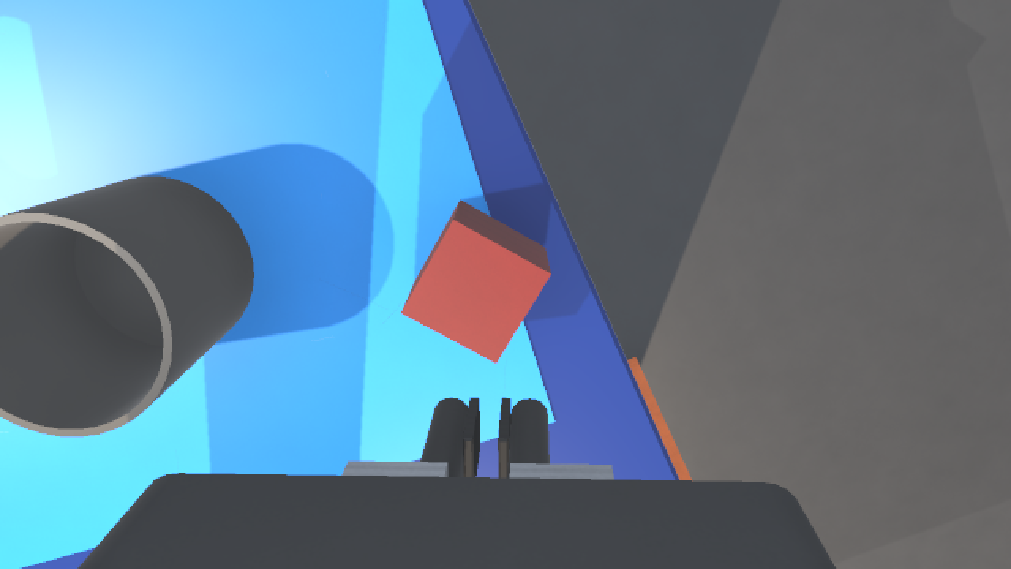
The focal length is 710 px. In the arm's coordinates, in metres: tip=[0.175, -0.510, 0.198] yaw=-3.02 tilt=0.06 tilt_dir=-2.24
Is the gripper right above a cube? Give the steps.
Cube: at (477, 282)
Going straight down, the gripper lands at: (496, 286)
Error right in the image ≈ -0.007 m
Error up in the image ≈ 0.002 m
Image right, in the arm's axes = (cos(yaw), sin(yaw)) = (cos(-3.02), sin(-3.02)) = (-0.993, -0.121)
Image up, in the arm's axes = (-sin(yaw), cos(yaw)) = (0.121, -0.993)
Move = error right · image right + error up · image up = -0.007 · (-0.993, -0.121) + 0.002 · (0.121, -0.993) = (0.007, -0.001) m
New position = tip + move = (0.175, -0.510) + (0.007, -0.001) = (0.182, -0.511) m
Length of the move = √(0.007² + (-0.001)²) = 0.007 m
Lined up (within 0.02 m)? 0.007 < 0.02, so yes
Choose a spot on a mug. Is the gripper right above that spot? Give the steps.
Mug: at (101, 308)
Going straight down, the gripper lands at: (496, 286)
Error right in the image ≈ -0.177 m
Error up in the image ≈ -0.022 m
Image right, in the arm's axes = (cos(yaw), sin(yaw)) = (cos(-3.02), sin(-3.02)) = (-0.993, -0.121)
Image up, in the arm's axes = (-sin(yaw), cos(yaw)) = (0.121, -0.993)
Move = error right · image right + error up · image up = -0.177 · (-0.993, -0.121) + (-0.022) · (0.121, -0.993) = (0.173, 0.043) m
New position = tip + move = (0.175, -0.510) + (0.173, 0.043) = (0.348, -0.467) m
Length of the move = √(0.173² + 0.043²) = 0.178 m
Lined up (within 0.02 m)? 0.178 ≥ 0.02, so no
